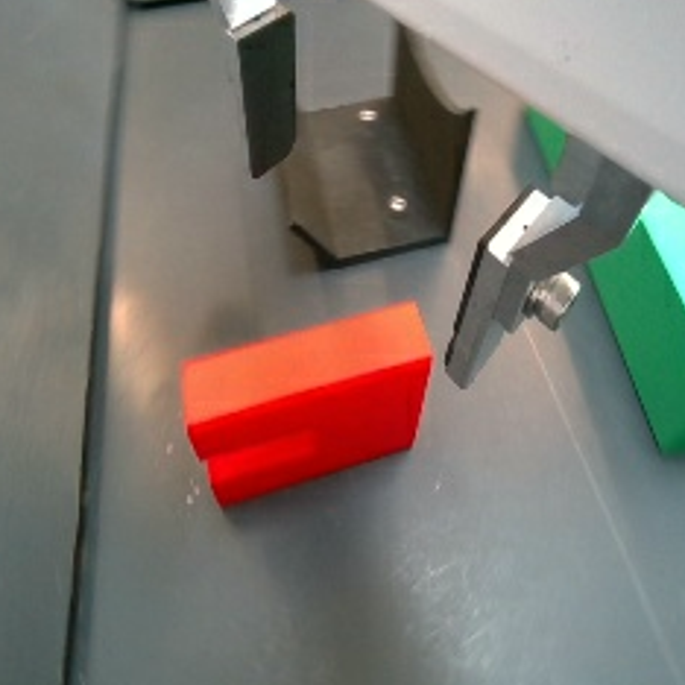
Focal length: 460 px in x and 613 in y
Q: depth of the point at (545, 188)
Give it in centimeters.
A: 32.6 cm
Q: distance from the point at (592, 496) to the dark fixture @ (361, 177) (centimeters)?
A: 20.3 cm
